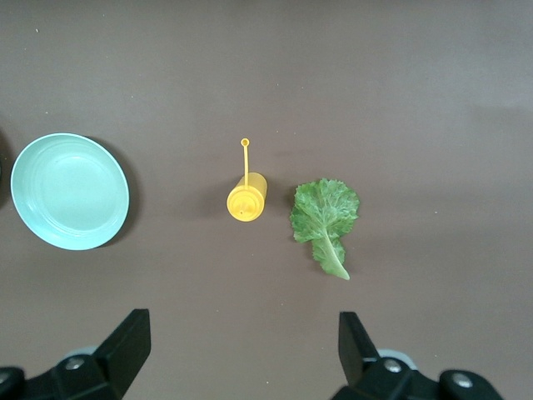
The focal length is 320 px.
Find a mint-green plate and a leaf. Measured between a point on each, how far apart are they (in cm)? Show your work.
Mint-green plate: at (69, 185), depth ≈ 55.1 cm
Leaf: at (326, 204), depth ≈ 53.5 cm
Difference in the image plane ≈ 44.1 cm
Depth difference = 55.1 - 53.5 = 1.6 cm
Straight-line distance = √(difference in the image plane² + depth difference²) = √(44.1² + 1.6²) = 44.1 cm
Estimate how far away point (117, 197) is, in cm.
54.9
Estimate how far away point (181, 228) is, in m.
0.567
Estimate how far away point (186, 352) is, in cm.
61.7
